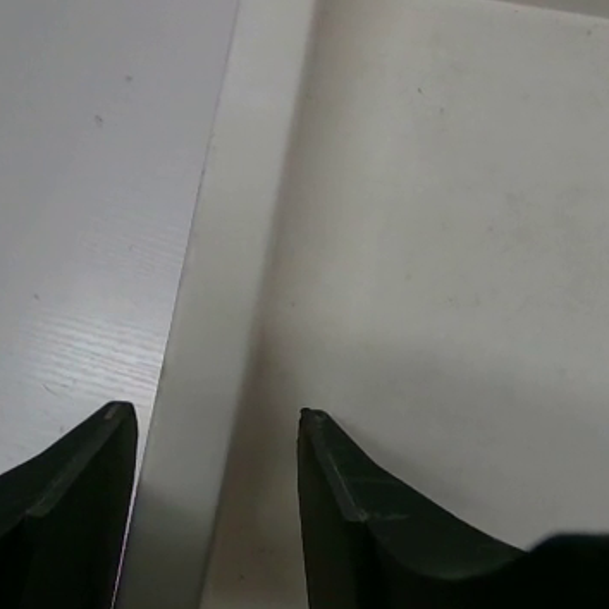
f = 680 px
[INFO] the recessed top tray at pixel (x=515, y=238) approach-axis distance ahead of gripper (millimetres): 34
[INFO] the recessed top tray at pixel (x=515, y=238) horizontal side vs hand: right
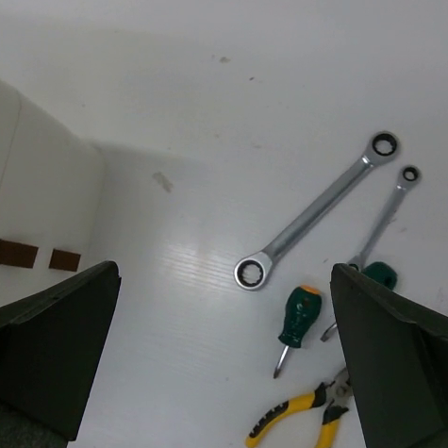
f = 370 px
[INFO] the silver ratchet wrench at pixel (x=319, y=209) approach-axis distance ahead of gripper (millimetres): 188
[INFO] the thinner wrench at pixel (x=386, y=212) horizontal side vs hand: right
